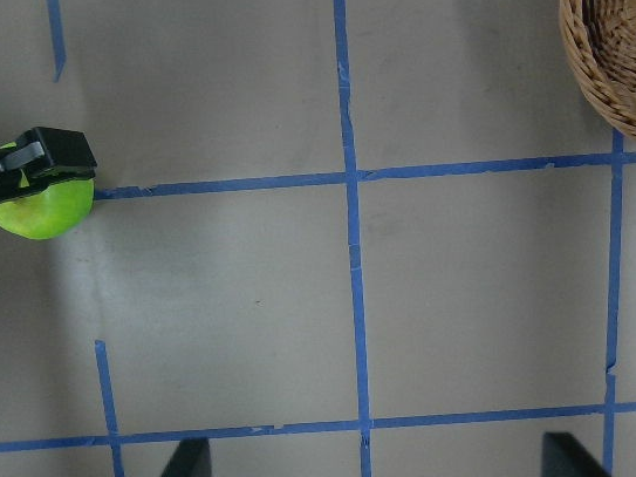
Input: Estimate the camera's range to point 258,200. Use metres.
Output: 0.49 m
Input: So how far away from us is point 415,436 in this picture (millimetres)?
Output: 522 mm
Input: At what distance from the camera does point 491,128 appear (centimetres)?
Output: 47 cm
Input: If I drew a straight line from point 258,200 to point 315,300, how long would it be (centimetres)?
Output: 11 cm
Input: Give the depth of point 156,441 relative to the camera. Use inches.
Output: 21 in
